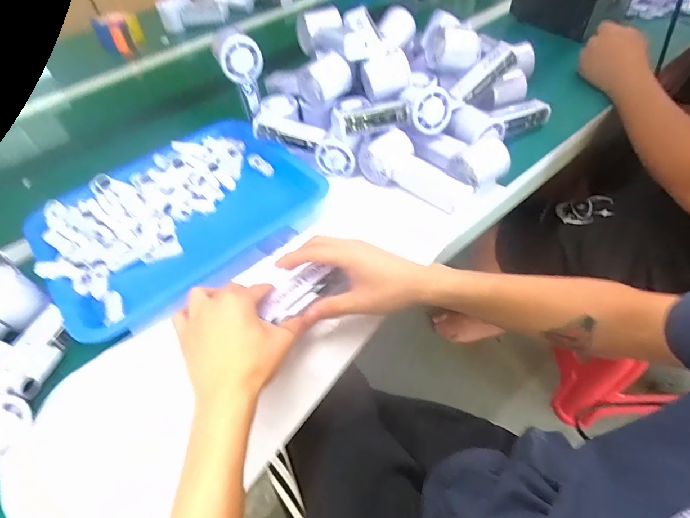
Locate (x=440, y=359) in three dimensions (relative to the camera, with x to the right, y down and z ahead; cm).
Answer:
(27.3, 28.5, 112.5)

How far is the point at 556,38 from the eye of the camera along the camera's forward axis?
0.737 meters

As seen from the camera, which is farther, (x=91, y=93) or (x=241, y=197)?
(x=91, y=93)

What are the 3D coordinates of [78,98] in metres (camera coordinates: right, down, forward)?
(-0.627, -0.377, 0.933)

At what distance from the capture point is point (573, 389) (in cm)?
96.6

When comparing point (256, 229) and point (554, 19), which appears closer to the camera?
point (256, 229)

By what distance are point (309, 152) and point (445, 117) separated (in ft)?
0.619

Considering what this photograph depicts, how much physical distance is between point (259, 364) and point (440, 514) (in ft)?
0.797

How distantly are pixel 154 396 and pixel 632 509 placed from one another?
0.430m

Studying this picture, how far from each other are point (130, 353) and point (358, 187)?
0.352m

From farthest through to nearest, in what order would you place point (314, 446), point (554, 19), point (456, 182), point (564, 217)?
point (554, 19)
point (564, 217)
point (456, 182)
point (314, 446)

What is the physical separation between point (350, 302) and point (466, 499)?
0.737ft

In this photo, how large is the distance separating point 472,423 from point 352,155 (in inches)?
14.70

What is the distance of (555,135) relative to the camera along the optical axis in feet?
2.376

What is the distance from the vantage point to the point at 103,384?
0.398m

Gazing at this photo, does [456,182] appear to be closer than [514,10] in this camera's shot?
Yes

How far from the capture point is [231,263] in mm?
478

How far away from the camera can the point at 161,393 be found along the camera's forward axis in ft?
1.344

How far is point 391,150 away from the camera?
0.519m

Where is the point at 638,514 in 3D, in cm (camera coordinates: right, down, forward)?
(21.9, 19.0, 29.6)

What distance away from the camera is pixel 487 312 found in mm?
385

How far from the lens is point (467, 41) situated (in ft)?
2.046

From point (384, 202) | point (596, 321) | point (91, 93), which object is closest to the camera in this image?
point (596, 321)
